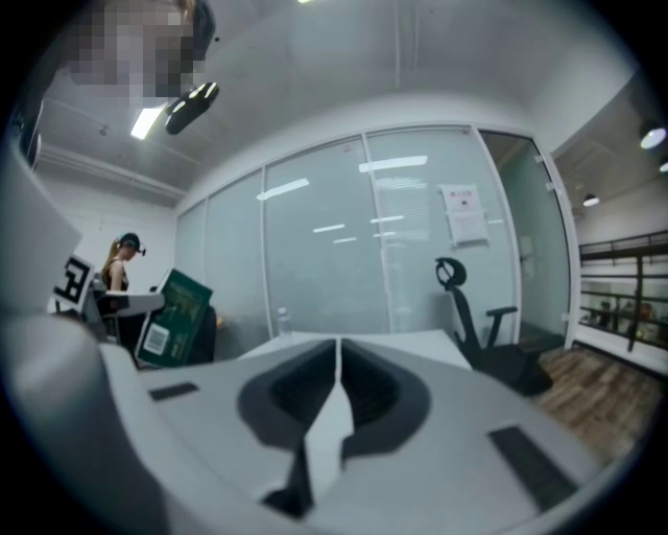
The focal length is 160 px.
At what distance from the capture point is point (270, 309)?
4.481 ft

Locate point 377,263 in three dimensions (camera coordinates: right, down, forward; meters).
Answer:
(0.282, -0.002, 1.130)

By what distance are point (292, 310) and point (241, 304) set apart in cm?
64.8

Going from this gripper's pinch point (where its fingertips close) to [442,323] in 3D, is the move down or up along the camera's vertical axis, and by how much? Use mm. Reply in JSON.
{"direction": "down", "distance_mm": 380}

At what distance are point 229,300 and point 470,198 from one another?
2.496m

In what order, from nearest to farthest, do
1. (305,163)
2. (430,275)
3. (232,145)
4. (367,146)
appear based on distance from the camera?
(430,275)
(367,146)
(305,163)
(232,145)

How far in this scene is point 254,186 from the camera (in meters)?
1.503

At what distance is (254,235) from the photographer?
145.6cm

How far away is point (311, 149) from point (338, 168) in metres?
0.405

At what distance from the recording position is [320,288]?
1239 millimetres

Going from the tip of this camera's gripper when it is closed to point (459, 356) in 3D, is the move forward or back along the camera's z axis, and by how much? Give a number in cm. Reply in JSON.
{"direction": "forward", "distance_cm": 35.2}

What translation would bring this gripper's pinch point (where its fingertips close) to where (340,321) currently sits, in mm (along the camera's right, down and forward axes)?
(22, 396, 1077)

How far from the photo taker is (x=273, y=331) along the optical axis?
134.9cm

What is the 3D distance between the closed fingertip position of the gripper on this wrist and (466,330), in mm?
773

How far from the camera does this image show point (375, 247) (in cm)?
113.9

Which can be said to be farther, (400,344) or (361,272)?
(361,272)

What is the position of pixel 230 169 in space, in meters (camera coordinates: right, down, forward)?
(-1.457, -1.264, 1.661)

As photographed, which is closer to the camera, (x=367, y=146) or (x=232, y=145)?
(x=367, y=146)

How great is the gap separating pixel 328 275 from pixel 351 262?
20.8 cm

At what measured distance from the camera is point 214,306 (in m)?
1.602

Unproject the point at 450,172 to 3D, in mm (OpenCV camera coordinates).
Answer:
(895, -733, 996)

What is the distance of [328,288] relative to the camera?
4.011ft

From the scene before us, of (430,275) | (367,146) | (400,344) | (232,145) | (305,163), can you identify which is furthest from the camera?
(232,145)

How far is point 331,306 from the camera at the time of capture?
3.966 feet

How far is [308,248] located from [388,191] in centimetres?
78.9

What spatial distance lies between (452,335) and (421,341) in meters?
0.546

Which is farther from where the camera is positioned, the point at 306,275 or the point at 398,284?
the point at 306,275
